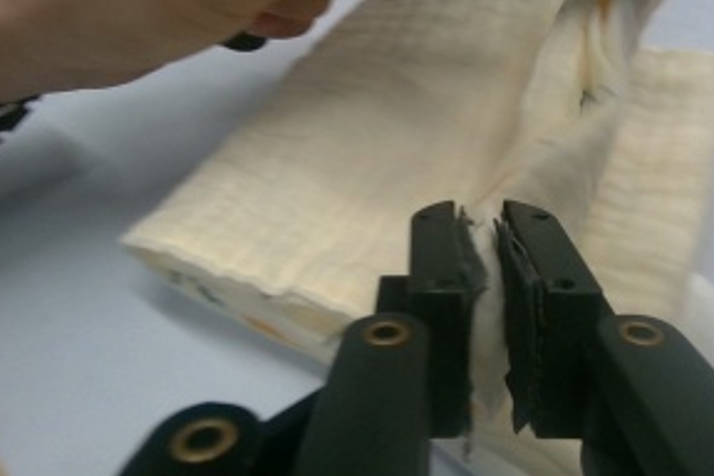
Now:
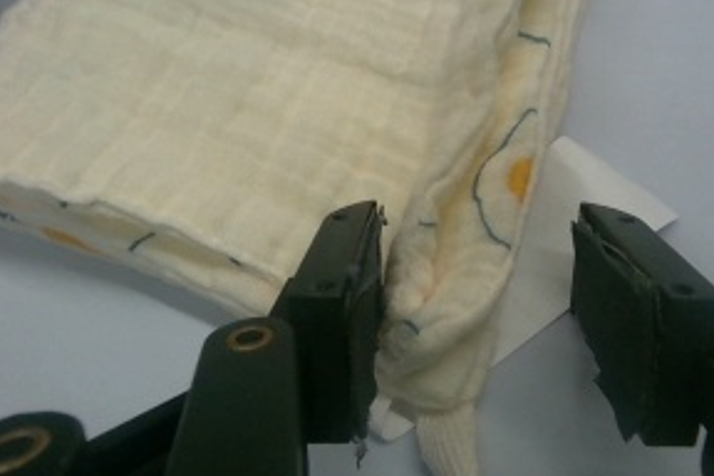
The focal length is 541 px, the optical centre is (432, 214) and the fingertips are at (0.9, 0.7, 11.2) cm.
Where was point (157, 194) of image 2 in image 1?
[332, 285]
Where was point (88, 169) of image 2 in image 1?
[285, 266]
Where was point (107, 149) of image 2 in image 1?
[300, 250]
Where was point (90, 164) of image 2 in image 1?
[287, 262]
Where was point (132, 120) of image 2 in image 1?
[315, 226]
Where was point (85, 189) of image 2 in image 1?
[282, 282]
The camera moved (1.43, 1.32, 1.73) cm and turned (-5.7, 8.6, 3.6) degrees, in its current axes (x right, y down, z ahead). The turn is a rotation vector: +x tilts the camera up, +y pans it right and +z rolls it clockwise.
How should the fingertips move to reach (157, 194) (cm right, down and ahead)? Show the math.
Same point in image 1: (332, 285)
Lens distortion: small
Corrected for the turn = (332, 285) rotated by (5.7, -8.6, -3.6) degrees = (249, 241)
Shift in x = 249 - 157 = 92 px
Pixels from centre = 249 - 432 = -183 px
Depth = (focal length * move right - pixels from centre * move ahead) / shift = (541 * 1.43 - (-183) * 1.73) / 92 = (773.63 - (-316.59)) / 92 = 1090.22 / 92 = 11.9 cm
Right of the camera = (x - centre x) * depth / focal length = (157 - 432) * 11.9 / 541 = -6.0 cm
Down from the camera = (y - centre y) * depth / focal length = (194 - 214) * 11.9 / 541 = -0.4 cm
From the fingertips = (right, down, depth) - fingertips = (-6.0, -0.4, 11.9) - (0.9, 0.7, 11.2) = (-6.9, -1.1, 0.7) cm
Between the fingers? no
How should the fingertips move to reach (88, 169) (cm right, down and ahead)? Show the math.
Same point in image 1: (285, 266)
Lens distortion: small
Corrected for the turn = (285, 266) rotated by (5.7, -8.6, -3.6) degrees = (197, 225)
Shift in x = 197 - 88 = 109 px
Pixels from centre = 197 - 432 = -235 px
Depth = (focal length * move right - pixels from centre * move ahead) / shift = (541 * 1.43 - (-235) * 1.73) / 109 = (773.63 - (-406.55)) / 109 = 1180.18 / 109 = 10.8 cm
Right of the camera = (x - centre x) * depth / focal length = (88 - 432) * 10.8 / 541 = -6.9 cm
Down from the camera = (y - centre y) * depth / focal length = (169 - 214) * 10.8 / 541 = -0.9 cm
From the fingertips = (right, down, depth) - fingertips = (-6.9, -0.9, 10.8) - (0.9, 0.7, 11.2) = (-7.8, -1.6, -0.4) cm
Between the fingers? no
